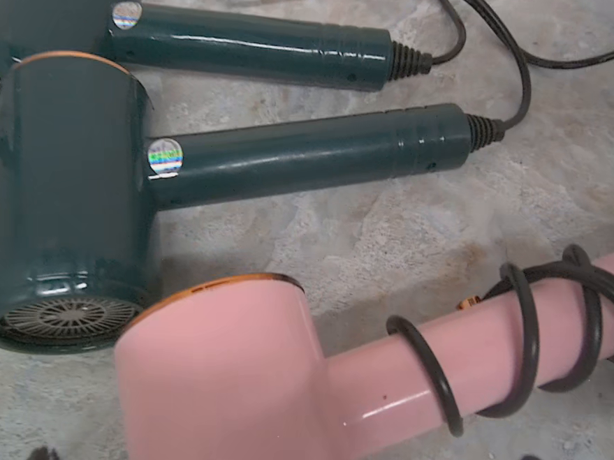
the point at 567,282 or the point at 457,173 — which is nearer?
the point at 567,282

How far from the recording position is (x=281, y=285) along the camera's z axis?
0.499ft

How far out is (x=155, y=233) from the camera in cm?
19.3

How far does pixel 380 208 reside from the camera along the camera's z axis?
9.54 inches

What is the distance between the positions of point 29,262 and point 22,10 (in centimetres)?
13.2

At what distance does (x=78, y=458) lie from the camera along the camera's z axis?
0.189 meters

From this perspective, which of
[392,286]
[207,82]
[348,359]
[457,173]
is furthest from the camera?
[207,82]

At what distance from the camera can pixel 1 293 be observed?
15.8 centimetres

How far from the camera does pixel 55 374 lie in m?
0.204

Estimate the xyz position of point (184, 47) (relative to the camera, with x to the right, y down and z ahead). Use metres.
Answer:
(-0.066, -0.090, 0.241)

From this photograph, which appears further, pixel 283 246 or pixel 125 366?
pixel 283 246

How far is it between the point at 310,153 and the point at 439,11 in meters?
0.168

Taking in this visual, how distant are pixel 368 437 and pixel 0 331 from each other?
138 mm

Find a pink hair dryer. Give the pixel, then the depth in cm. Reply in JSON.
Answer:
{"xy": [230, 421], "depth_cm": 13.2}

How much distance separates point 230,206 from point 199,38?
0.085 metres

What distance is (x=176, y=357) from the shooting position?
14.0 cm

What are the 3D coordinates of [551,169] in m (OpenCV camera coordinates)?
(0.129, -0.030, 0.254)

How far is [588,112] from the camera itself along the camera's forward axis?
272 millimetres
